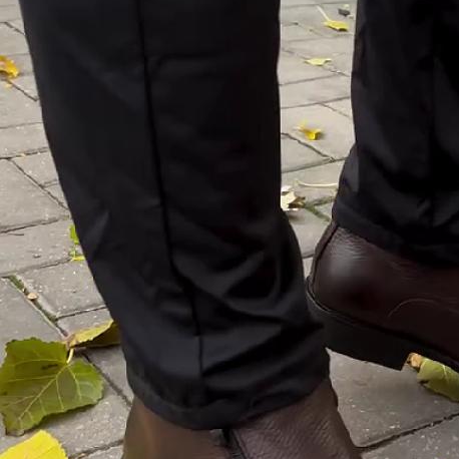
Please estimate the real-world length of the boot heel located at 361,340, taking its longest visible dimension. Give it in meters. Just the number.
0.074
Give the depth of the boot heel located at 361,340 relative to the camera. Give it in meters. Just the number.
1.135
